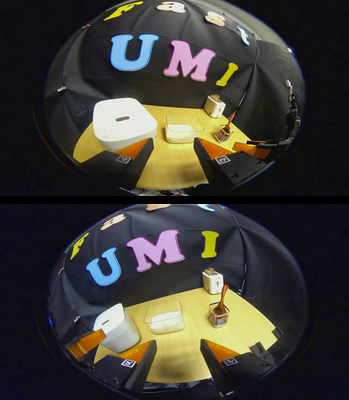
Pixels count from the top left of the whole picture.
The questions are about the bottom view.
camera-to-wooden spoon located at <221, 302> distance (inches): 15
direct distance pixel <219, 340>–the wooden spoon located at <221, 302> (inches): 8
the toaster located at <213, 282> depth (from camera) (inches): 23
